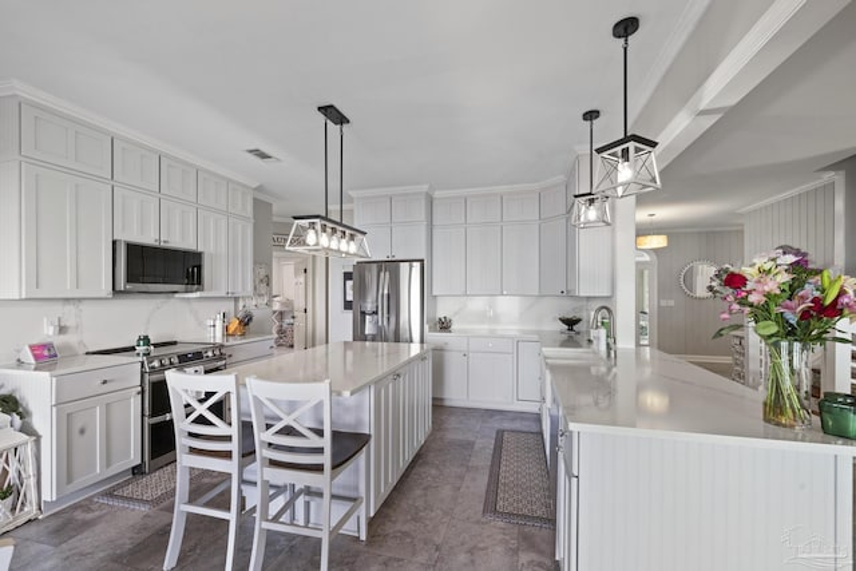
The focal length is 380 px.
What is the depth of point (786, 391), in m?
1.265
